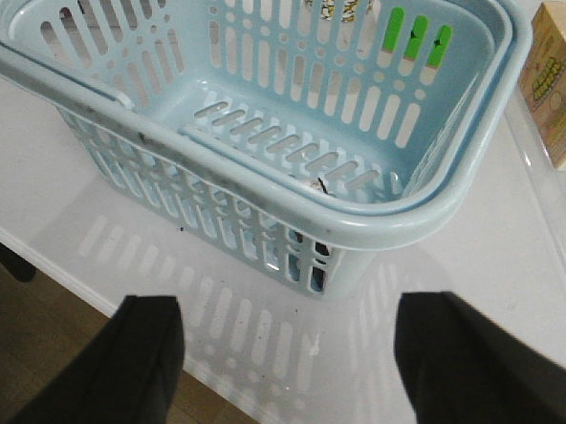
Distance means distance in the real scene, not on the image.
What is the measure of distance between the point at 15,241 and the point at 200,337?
0.186m

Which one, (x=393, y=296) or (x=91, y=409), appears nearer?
(x=91, y=409)

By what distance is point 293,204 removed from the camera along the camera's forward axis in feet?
0.724

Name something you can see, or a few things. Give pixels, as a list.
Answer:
- bench (472,300)

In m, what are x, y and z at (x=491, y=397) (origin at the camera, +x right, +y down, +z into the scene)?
(0.034, 0.030, 0.078)

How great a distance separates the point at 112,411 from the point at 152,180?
0.297 meters

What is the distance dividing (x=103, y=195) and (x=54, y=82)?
19.1 cm

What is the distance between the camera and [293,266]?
0.363 metres

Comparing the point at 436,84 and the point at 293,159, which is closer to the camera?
the point at 436,84

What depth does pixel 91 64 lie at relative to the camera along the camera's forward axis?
1.252 ft

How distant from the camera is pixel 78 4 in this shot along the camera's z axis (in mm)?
359

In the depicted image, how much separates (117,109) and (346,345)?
24.5cm

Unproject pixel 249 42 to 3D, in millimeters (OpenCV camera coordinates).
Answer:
(-34, -170, 469)

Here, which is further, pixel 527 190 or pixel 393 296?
pixel 527 190

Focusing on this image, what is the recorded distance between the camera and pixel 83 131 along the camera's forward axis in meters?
0.343

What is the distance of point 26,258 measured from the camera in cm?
40.3

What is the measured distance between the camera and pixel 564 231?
439mm

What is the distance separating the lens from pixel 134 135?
0.248m
